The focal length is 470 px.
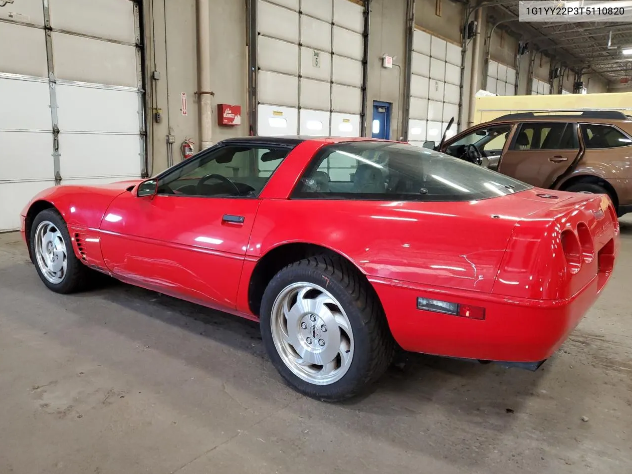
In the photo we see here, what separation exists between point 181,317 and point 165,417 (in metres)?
1.21

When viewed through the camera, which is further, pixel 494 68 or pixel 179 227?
pixel 494 68

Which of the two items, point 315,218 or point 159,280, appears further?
point 159,280

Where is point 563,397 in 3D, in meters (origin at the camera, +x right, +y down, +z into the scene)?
(1.17, 0.76, 2.23)

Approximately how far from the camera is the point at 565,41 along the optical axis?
21481mm

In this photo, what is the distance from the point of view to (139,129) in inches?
309

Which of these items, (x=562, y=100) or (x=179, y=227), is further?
(x=562, y=100)

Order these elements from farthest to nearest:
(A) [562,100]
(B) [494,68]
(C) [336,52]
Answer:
1. (B) [494,68]
2. (C) [336,52]
3. (A) [562,100]

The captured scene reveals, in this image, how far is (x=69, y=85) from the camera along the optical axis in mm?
6941

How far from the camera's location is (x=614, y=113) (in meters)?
6.22

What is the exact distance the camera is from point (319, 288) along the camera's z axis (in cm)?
209

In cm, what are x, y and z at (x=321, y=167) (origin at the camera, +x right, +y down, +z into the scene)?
(3, -36, 244)

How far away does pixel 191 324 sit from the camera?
3061 millimetres

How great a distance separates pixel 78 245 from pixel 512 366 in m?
2.88

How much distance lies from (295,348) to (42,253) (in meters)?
2.49

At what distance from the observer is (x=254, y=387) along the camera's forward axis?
2.28 metres

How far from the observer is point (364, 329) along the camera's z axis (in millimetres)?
1966

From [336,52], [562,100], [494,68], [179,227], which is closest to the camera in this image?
[179,227]

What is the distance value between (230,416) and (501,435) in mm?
1136

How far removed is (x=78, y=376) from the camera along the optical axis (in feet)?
7.70

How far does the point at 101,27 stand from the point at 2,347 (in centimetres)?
609

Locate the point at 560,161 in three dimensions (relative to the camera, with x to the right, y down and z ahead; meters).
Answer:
(3.22, -1.00, 6.21)

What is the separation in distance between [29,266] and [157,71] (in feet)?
15.0
